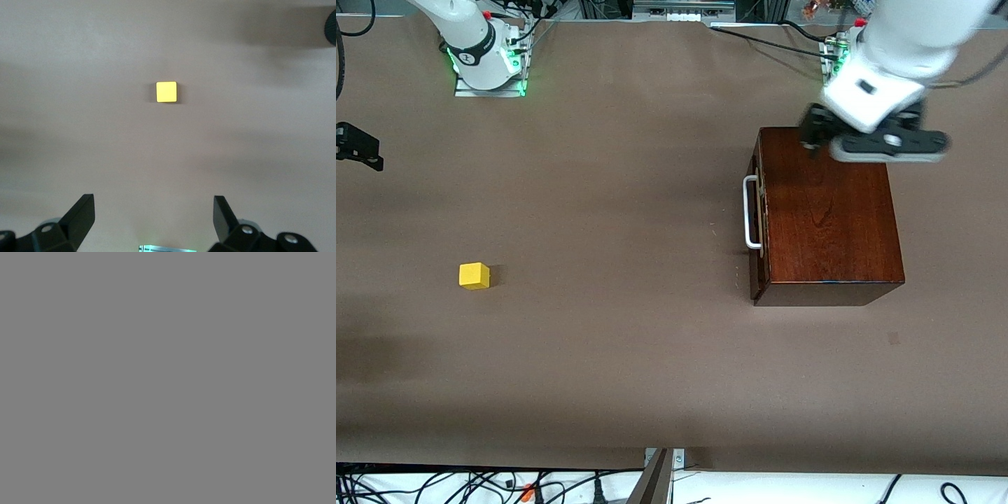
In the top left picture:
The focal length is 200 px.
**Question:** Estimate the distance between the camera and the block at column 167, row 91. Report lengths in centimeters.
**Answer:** 51.6

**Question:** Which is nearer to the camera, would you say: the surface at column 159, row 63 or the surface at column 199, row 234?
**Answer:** surface at column 159, row 63

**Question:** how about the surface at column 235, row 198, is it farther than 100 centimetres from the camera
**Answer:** no

